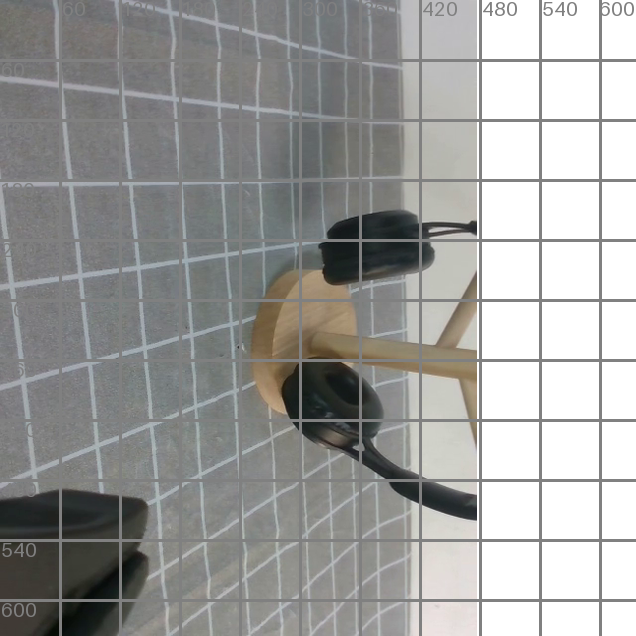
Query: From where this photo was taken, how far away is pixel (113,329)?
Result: Measured from the camera, pixel (113,329) is 0.374 m away.
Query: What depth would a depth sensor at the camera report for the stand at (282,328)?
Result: Relative to the camera, the stand at (282,328) sits at a depth of 0.471 m.
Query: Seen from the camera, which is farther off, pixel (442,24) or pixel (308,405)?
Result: Comparing how far pixel (442,24) and pixel (308,405) are from the camera, the farther is pixel (442,24).
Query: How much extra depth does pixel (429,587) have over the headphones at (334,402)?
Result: The depth of pixel (429,587) minus the depth of the headphones at (334,402) comes out to 0.265 m.
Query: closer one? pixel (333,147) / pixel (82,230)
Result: Between pixel (82,230) and pixel (333,147), the nearer to the camera turns out to be pixel (82,230).
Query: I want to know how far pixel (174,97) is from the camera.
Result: Pixel (174,97) lies at roughly 0.400 m from the camera.
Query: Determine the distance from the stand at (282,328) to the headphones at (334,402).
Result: The direct distance between the stand at (282,328) and the headphones at (334,402) works out to 0.073 m.
